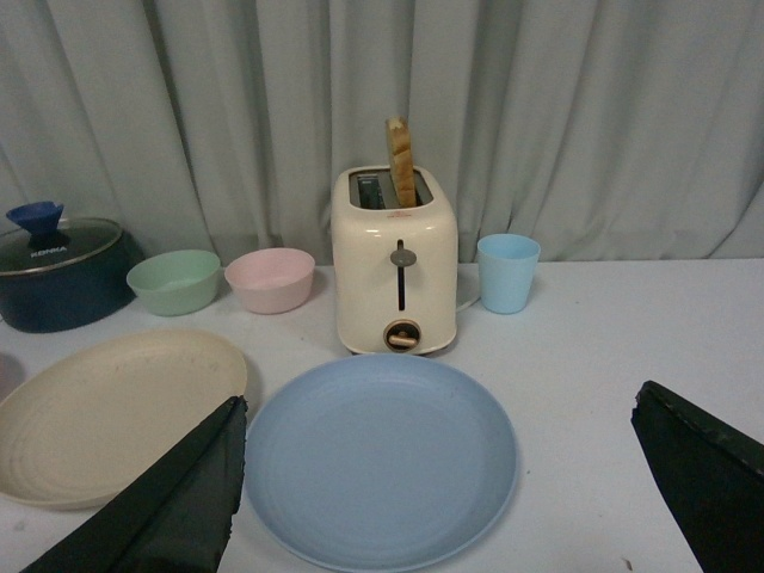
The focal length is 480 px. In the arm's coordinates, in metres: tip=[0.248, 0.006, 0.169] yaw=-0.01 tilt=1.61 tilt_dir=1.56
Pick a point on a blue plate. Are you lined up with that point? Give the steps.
Blue plate: pixel (380, 468)
Going straight down, the gripper lands: below the picture
Offset right in the picture ≈ -0.018 m
Offset up in the picture ≈ 0.205 m
Picture right, in the arm's axes = (cos(yaw), sin(yaw)) = (cos(-0.01), sin(-0.01)) = (1.000, -0.010)
Picture up, in the arm's axes = (-sin(yaw), cos(yaw)) = (0.010, 1.000)
Move = offset right × picture right + offset up × picture up = -0.018 × (1.000, -0.010) + 0.205 × (0.010, 1.000) = (-0.016, 0.205) m
New position = tip + move = (0.248, 0.006) + (-0.016, 0.205) = (0.232, 0.211) m
Distance to move = √((-0.016)² + 0.205²) = 0.206 m
Lined up (within 0.02 m)? 0.206 ≥ 0.02, so no
